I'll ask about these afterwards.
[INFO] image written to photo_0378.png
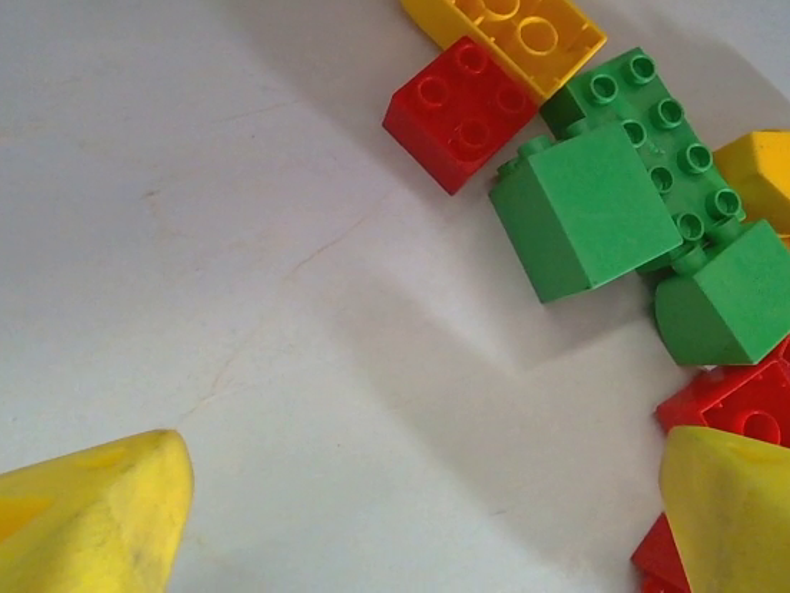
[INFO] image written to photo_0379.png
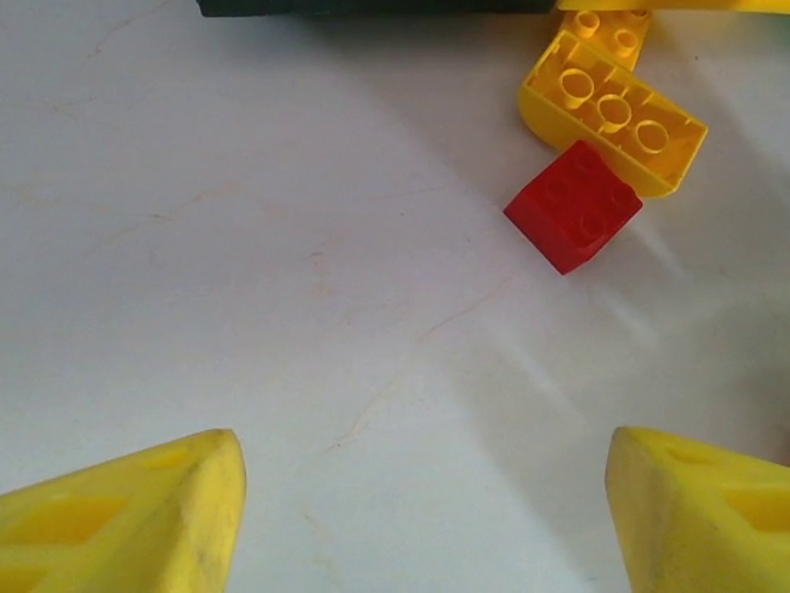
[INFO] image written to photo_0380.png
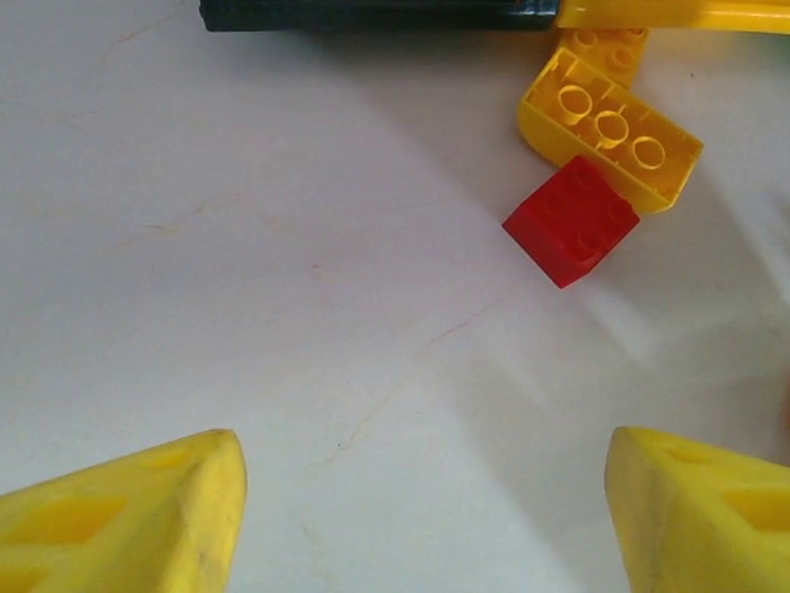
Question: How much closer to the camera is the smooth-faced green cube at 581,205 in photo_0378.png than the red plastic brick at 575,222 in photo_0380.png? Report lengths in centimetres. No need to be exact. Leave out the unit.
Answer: 4

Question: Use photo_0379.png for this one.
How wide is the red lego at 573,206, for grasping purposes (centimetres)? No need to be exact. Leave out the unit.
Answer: 4

